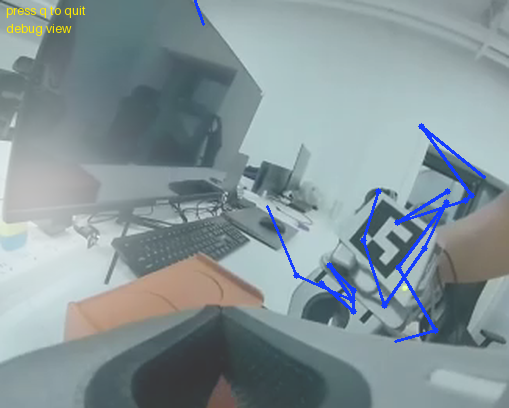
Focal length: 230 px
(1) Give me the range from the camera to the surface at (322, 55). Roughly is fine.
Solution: 92 inches
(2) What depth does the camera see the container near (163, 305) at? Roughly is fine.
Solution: 10 inches
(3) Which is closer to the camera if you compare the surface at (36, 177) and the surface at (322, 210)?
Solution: the surface at (36, 177)
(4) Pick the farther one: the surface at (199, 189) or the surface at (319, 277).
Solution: the surface at (199, 189)
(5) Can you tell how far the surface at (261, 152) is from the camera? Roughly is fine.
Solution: 103 inches
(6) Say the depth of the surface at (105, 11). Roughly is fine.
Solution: 7 inches
